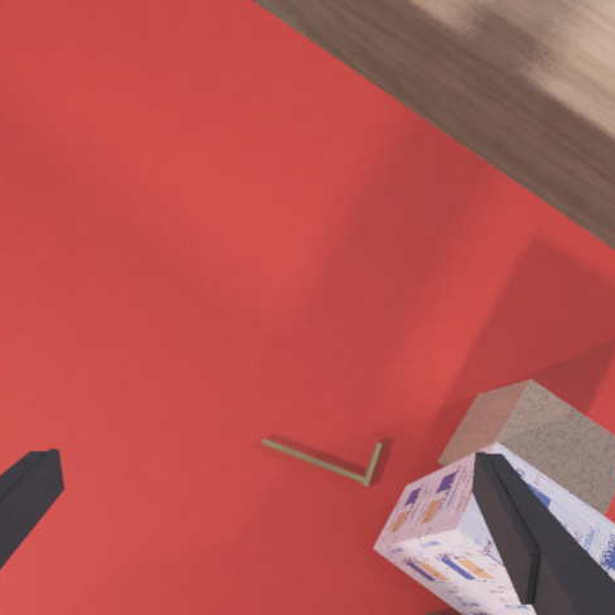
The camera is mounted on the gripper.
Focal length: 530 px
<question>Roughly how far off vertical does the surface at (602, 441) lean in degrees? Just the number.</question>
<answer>90</answer>
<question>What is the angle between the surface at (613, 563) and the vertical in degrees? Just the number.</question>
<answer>74</answer>
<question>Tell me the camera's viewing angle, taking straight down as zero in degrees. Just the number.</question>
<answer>15</answer>
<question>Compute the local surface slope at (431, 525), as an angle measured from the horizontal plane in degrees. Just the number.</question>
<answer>90</answer>
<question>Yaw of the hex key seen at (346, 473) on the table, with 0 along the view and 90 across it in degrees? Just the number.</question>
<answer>74</answer>
